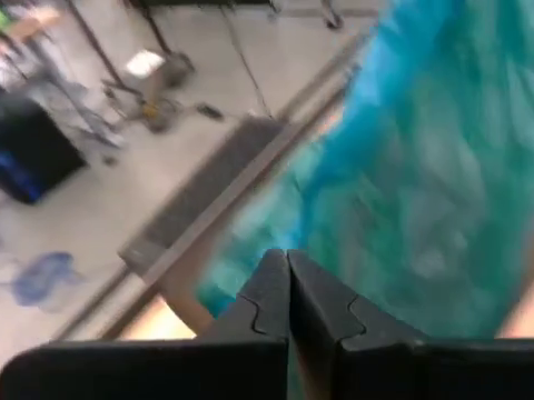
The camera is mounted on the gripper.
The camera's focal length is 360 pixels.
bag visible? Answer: Yes
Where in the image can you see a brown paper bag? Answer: No brown paper bag visible
